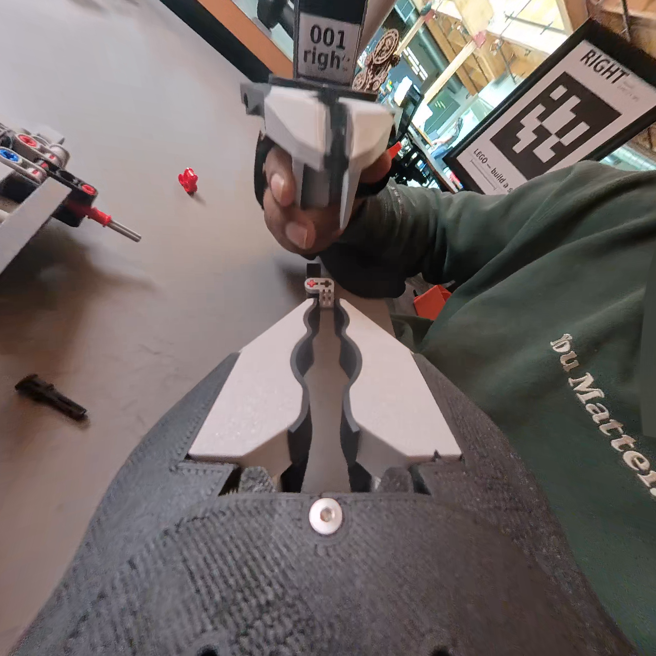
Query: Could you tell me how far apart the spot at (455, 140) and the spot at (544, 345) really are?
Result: 559.3 centimeters
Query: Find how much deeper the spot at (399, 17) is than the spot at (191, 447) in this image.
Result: 437.2 centimeters
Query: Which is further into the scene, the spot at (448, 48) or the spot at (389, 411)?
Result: The spot at (448, 48)
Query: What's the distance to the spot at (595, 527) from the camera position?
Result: 17.4 centimeters
